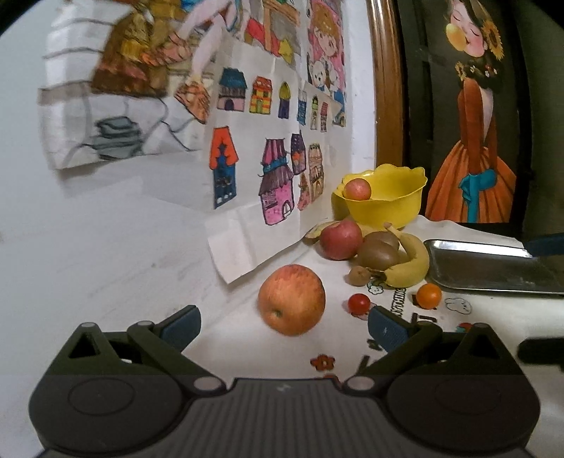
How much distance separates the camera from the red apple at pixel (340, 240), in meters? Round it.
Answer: 0.39 m.
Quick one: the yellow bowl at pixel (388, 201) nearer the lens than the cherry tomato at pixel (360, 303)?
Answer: No.
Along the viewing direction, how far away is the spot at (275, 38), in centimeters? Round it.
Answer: 27 cm.
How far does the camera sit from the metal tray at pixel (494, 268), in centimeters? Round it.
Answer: 36 cm.
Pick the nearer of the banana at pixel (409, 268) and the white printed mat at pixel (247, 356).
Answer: The white printed mat.
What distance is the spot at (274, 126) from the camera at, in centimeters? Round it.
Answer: 31 cm.
